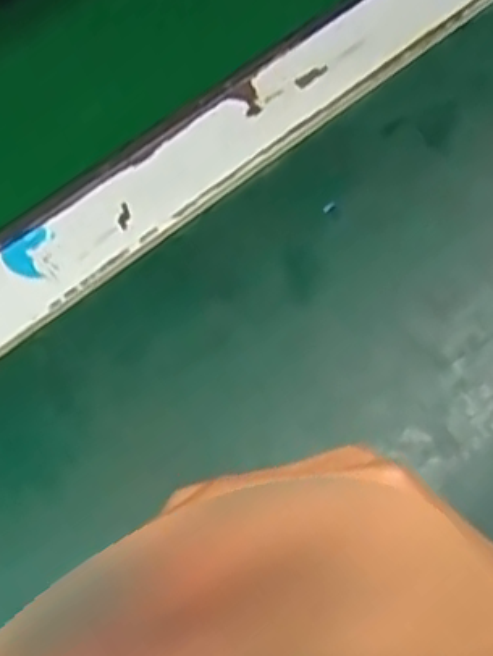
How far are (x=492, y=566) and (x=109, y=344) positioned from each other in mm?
182

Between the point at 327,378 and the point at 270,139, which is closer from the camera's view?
the point at 327,378

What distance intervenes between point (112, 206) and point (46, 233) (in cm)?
3.1

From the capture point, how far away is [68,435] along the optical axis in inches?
13.84

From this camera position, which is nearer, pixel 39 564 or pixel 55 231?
pixel 39 564

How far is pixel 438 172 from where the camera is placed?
0.426 m

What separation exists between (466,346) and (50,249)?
17.8cm

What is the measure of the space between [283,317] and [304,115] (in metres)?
0.104

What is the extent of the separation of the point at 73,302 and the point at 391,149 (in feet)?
0.533

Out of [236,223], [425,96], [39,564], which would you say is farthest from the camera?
[425,96]

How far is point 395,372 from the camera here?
1.243 feet

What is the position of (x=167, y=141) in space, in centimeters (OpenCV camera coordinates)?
(-3.6, -8.4, 42.3)

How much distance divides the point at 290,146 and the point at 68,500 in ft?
0.624

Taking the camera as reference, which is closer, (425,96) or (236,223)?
(236,223)

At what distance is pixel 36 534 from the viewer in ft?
1.105

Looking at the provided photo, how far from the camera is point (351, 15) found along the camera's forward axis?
461 millimetres

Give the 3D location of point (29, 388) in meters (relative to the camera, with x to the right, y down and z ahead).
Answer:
(-0.085, 0.024, 0.360)

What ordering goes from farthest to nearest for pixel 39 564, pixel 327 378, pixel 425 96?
pixel 425 96 > pixel 327 378 > pixel 39 564

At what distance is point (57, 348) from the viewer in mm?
371

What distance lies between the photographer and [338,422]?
1.192ft

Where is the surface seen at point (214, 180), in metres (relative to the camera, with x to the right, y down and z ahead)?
(-0.014, -0.065, 0.413)

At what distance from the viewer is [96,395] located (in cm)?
35.9

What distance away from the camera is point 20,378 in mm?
363
